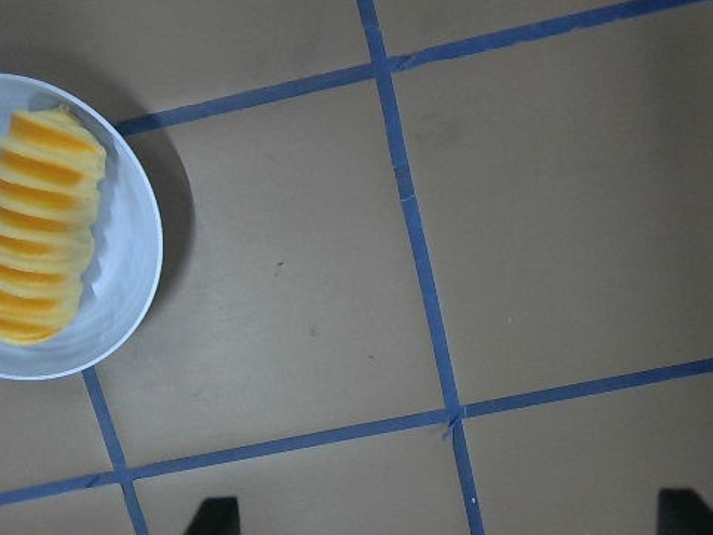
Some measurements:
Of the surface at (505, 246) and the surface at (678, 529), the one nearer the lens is the surface at (678, 529).
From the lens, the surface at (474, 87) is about 425 mm away.
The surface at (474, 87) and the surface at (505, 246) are 103 mm apart.
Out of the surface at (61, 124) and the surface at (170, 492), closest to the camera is the surface at (61, 124).
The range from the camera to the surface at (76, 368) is 462 mm.
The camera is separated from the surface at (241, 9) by 428 mm.
